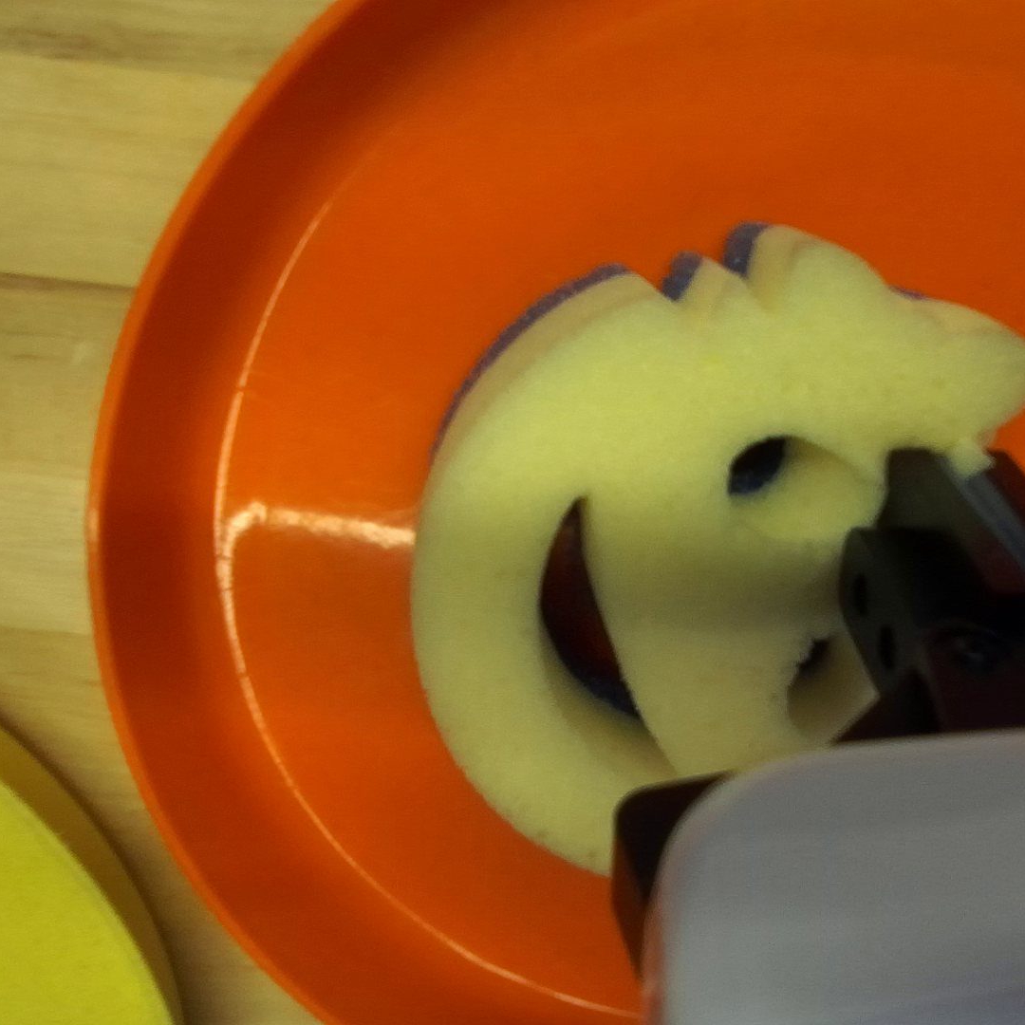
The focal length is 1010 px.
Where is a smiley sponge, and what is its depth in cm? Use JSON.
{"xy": [683, 414], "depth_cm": 14.9}
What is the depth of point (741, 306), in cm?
14.3
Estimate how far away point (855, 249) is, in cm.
17.1
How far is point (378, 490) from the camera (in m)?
0.187
